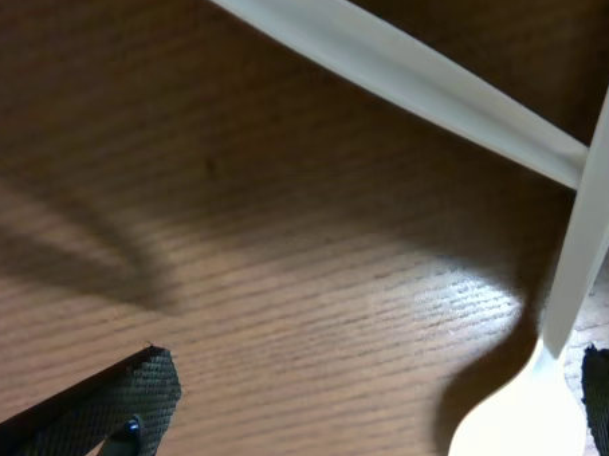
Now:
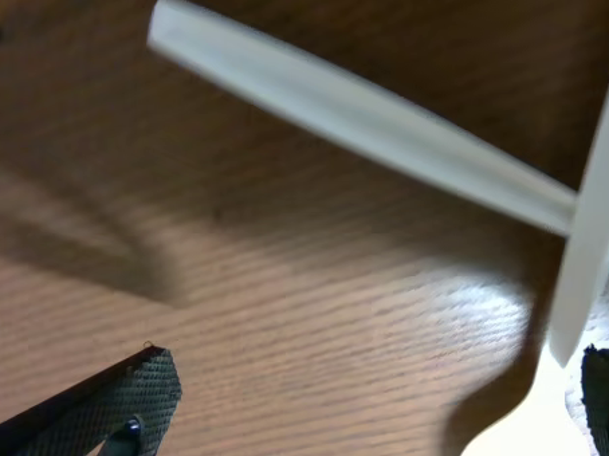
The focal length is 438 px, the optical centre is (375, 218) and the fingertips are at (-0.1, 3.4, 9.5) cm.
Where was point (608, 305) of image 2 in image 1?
out of view
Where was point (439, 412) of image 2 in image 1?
[434, 385]
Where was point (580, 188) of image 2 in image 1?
[591, 142]
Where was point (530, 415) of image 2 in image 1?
[527, 386]
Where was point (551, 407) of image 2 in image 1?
[549, 378]
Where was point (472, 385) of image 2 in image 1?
[469, 356]
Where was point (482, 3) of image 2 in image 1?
out of view
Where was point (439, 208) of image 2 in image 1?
[444, 161]
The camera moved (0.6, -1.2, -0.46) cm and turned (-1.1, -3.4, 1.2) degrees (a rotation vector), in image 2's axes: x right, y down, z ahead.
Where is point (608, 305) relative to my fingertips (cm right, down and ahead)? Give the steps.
Same point in image 1: out of view, so can't triangulate
Depth by eye ~ 10.6 cm
Right of the camera = (x - centre x) * depth / focal length = (608 - 375) * 10.6 / 438 = 5.6 cm
Down from the camera = (y - centre y) * depth / focal length = (305 - 218) * 10.6 / 438 = 2.1 cm
From the fingertips = (right, down, depth) - fingertips = (5.6, 2.1, 10.6) - (-0.1, 3.4, 9.5) = (5.7, -1.3, 1.1) cm
Is that point where the fingertips would close? no
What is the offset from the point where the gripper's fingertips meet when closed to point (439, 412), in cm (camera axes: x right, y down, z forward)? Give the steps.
Same point in image 1: (434, 385)
Lens distortion: small
Without the rotation = (434, 385) rotated by (1.1, 3.4, -1.2) degrees = (464, 376)
Shift in y = 376 - 412 = -36 px
Pixels from centre = 376 - 218 = 158 px
Depth = (focal length * move down - pixels from centre * move ahead) / shift = (438 * (-1.2) - 158 * (-0.46)) / (-36) = (-525.6 - (-72.68)) / (-36) = -452.92 / (-36) = 12.6 cm
Right of the camera = (x - centre x) * depth / focal length = (439 - 375) * 12.6 / 438 = 1.8 cm
Down from the camera = (y - centre y) * depth / focal length = (412 - 218) * 12.6 / 438 = 5.6 cm
From the fingertips = (right, down, depth) - fingertips = (1.8, 5.6, 12.6) - (-0.1, 3.4, 9.5) = (1.9, 2.2, 3.1) cm
Is that point where the fingertips would close? no
